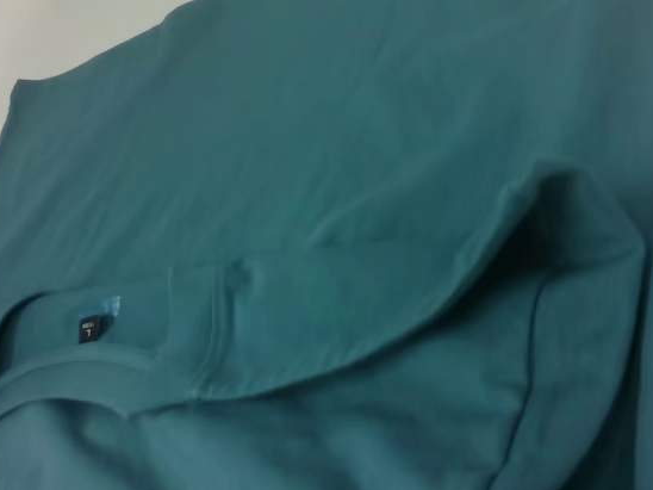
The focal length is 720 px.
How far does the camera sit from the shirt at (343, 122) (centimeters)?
About 36.4 cm
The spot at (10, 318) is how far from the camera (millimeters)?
About 430 mm
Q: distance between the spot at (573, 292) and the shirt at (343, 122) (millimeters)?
About 160 mm
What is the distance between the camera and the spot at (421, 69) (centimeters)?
About 35.3 cm
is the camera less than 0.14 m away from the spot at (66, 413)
Nope
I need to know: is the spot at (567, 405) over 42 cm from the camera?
Nope
